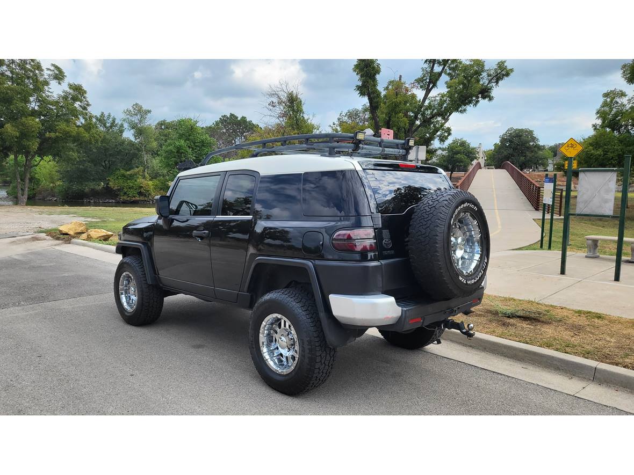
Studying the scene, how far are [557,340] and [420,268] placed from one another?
7.77 feet

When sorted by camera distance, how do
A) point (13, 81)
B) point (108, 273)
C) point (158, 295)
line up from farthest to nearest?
point (13, 81) → point (108, 273) → point (158, 295)

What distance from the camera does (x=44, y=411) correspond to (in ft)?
11.3

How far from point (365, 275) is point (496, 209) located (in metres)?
24.5

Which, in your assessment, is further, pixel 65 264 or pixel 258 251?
pixel 65 264

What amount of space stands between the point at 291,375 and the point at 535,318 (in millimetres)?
3526

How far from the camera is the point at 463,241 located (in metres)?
3.88

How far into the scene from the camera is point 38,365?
4.34 meters

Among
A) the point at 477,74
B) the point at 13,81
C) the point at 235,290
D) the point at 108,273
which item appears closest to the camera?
the point at 235,290

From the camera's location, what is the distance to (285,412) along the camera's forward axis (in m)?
3.48

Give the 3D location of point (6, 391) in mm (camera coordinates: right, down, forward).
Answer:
(-2616, 1293, 3787)

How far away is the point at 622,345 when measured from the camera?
183 inches

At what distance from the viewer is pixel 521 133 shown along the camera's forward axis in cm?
7588

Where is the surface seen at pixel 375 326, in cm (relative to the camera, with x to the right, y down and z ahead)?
(44, 67, 337)

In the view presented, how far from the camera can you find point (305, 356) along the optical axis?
3.52m

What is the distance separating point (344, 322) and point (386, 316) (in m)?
0.32

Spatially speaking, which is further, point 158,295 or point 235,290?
point 158,295

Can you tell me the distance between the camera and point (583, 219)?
2314 centimetres

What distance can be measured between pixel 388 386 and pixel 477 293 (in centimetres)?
117

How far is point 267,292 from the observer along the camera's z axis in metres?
4.15

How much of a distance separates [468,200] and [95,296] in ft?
20.0

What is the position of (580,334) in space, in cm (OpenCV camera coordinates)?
(294, 108, 502)

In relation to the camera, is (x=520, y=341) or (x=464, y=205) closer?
(x=464, y=205)
